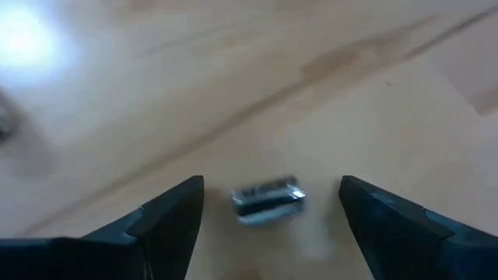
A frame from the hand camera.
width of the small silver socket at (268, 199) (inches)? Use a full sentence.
For the small silver socket at (268, 199), the width is 0.6 inches.
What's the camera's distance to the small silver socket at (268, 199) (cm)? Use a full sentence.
Seen from the camera, the small silver socket at (268, 199) lies at a depth of 10.3 centimetres.
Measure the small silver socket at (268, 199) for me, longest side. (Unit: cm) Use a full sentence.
The longest visible dimension of the small silver socket at (268, 199) is 2.9 centimetres.
